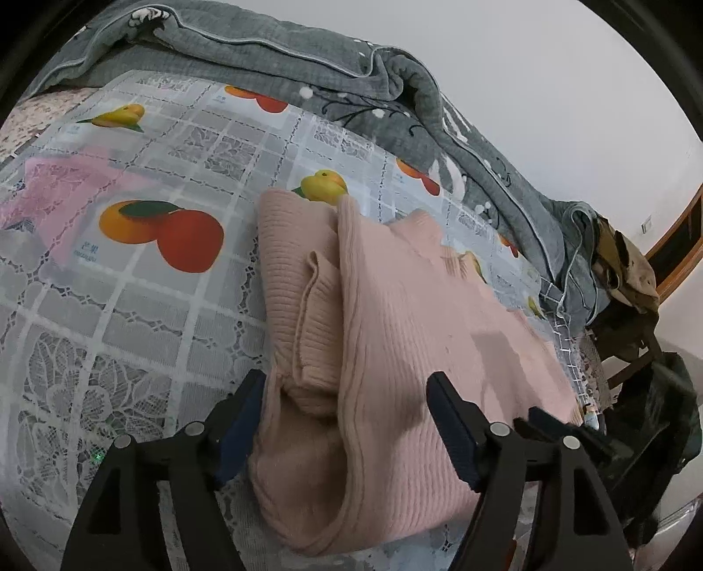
- The spot at pixel x=407, y=464 is how far from the spot at pixel x=352, y=315? Give it in inches. Tell me briefly.
- 2.9 inches
- Camera-to-fruit-print sheet at x=145, y=316 range? Give it in inches. Tell me briefly.
- Roughly 3.7 inches.
- The spot at pixel x=331, y=407 is how far from the camera? Give it in inches. Tell me briefly.
- 4.5 inches, roughly.
